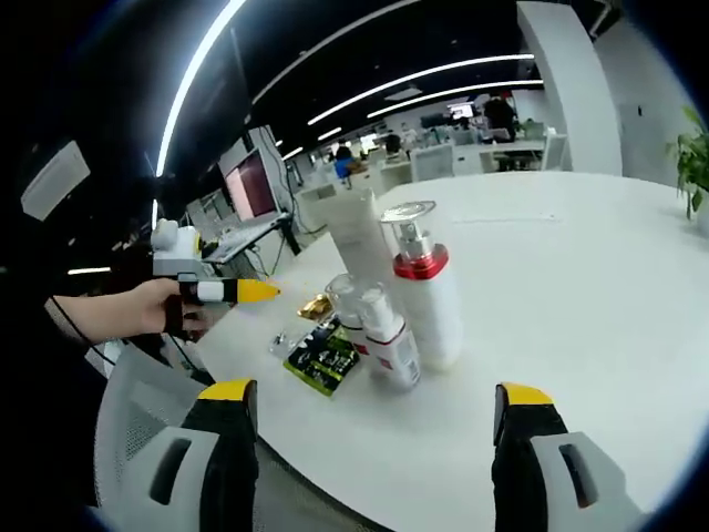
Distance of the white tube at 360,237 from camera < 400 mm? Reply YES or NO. YES
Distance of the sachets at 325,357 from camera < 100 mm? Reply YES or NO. NO
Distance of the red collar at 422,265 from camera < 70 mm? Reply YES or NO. NO
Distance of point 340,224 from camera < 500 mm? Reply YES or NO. YES
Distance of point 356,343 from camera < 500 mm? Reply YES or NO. YES
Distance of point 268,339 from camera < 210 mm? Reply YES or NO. NO
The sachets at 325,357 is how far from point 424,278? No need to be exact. I get 195 mm.
